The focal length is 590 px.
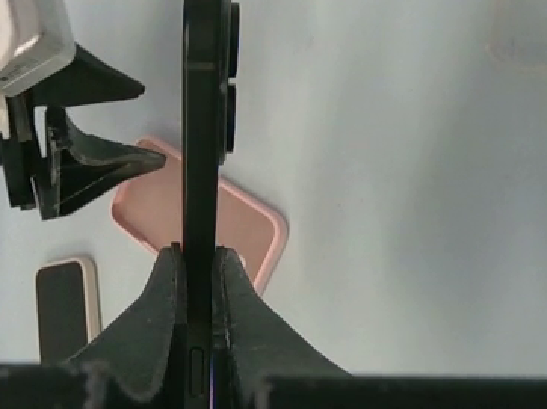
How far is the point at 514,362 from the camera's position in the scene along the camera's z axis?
297 millimetres

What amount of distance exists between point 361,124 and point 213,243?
0.767 ft

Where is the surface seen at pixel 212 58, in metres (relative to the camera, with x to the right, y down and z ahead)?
(-0.012, -0.028, 0.110)

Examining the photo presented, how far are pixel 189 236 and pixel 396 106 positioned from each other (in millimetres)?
234

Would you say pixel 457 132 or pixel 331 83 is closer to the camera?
pixel 457 132

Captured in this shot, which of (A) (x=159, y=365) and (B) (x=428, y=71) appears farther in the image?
(B) (x=428, y=71)

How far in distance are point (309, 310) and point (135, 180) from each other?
0.576ft

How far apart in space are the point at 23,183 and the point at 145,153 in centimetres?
8.4

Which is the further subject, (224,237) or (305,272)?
(224,237)

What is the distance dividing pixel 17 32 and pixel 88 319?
0.290 metres

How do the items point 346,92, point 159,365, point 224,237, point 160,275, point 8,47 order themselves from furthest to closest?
1. point 224,237
2. point 346,92
3. point 8,47
4. point 160,275
5. point 159,365

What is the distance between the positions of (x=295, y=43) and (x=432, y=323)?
0.615ft

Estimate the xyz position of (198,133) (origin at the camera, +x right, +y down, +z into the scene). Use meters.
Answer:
(-0.015, -0.014, 0.117)

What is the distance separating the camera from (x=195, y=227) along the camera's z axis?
126mm

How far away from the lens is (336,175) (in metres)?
0.356

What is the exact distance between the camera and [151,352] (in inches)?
3.18

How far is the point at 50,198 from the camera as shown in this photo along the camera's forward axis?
33.0 centimetres

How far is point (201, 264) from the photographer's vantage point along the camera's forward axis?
12.5cm

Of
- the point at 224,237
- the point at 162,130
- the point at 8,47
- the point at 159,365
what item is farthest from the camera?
the point at 162,130

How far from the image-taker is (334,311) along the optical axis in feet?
1.156

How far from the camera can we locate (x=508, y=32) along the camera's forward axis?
11.93 inches

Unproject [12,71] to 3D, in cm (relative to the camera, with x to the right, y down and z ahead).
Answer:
(-11.0, -5.6, 23.7)

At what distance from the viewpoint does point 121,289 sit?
45.8 cm
